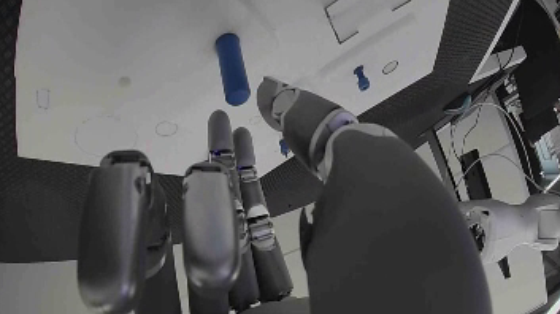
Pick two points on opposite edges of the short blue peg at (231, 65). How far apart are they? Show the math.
Real size ≈ 4.5 cm
Edge pixels: (225, 33), (240, 105)
Apparent size = √((240 − 225)² + (105 − 33)²) = 74 px
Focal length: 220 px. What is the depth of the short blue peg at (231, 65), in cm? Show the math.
Distance from the camera = focal length × real size / apparent size = 220 × 4.5 / 74 = 13.4 cm
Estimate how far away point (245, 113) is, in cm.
22.1
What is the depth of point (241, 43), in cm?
14.3
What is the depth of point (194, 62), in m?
0.14
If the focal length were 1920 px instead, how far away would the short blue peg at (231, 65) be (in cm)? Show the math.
Distance from the camera = focal length × real size / apparent size = 1920 × 4.5 / 74 = 116.8 cm
